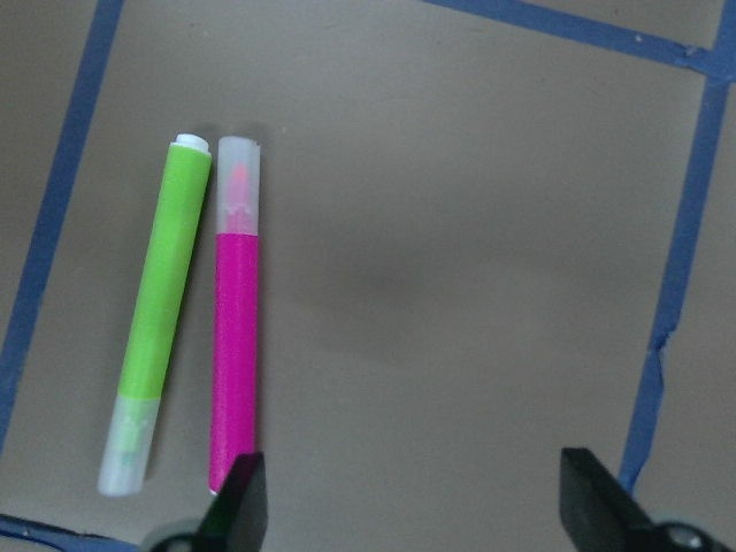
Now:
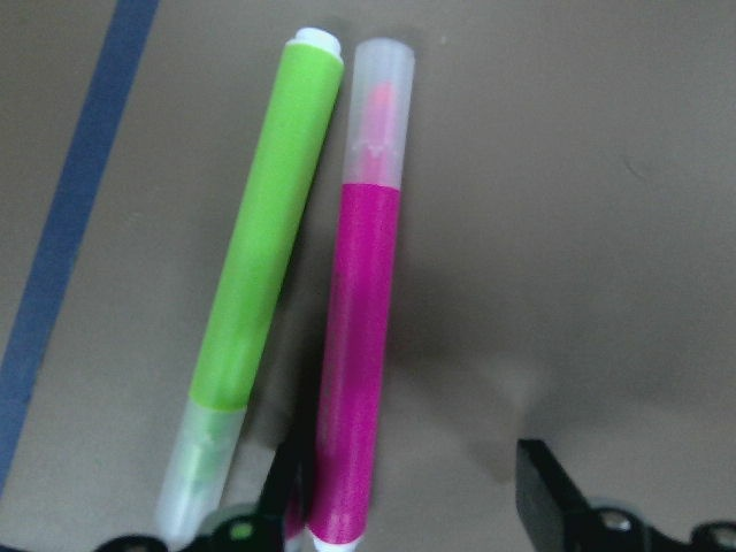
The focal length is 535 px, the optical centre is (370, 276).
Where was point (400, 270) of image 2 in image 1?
[267, 292]
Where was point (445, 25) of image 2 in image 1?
[285, 120]
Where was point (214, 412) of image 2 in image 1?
[132, 399]
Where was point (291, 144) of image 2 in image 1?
[174, 212]
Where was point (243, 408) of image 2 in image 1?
[158, 397]
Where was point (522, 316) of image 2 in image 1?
[360, 319]
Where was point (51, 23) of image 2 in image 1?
[20, 147]
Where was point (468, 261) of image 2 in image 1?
[316, 282]
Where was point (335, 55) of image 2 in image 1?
[202, 151]
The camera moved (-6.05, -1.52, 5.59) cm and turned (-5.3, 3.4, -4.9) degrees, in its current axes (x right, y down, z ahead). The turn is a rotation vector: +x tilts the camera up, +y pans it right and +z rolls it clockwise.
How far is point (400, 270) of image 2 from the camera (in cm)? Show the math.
Same point in image 1: (267, 292)
Lens distortion: small
Without the rotation = (267, 292) rotated by (5.3, -3.4, 4.9) degrees = (235, 232)
Parallax in x = 235 - 400 = -165 px
Pixels from centre = 235 - 370 = -135 px
Depth = (focal length · move right - pixels from centre · move ahead) / parallax = (535 · (-6.05) - (-135) · 5.59) / (-165) = (-3236.75 - (-754.65)) / (-165) = -2482.1 / (-165) = 15.0 cm
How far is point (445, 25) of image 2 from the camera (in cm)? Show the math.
Same point in image 1: (285, 120)
Lens distortion: small
Without the rotation = (285, 120) rotated by (5.3, -3.4, 4.9) degrees = (265, 54)
Parallax in x = 265 - 445 = -180 px
Pixels from centre = 265 - 370 = -105 px
Depth = (focal length · move right - pixels from centre · move ahead) / parallax = (535 · (-6.05) - (-105) · 5.59) / (-180) = (-3236.75 - (-586.95)) / (-180) = -2649.8 / (-180) = 14.7 cm
